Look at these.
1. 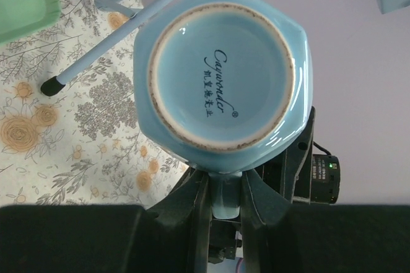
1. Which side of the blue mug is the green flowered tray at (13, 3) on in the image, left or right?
left
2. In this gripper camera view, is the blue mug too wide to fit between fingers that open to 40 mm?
yep
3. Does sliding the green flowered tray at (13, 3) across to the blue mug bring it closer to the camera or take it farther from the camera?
closer
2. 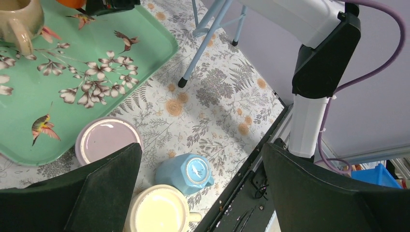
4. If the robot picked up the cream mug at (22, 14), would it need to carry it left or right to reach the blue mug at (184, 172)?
right
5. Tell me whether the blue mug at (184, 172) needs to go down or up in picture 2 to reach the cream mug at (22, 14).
up
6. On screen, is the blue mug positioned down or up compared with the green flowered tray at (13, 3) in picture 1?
down
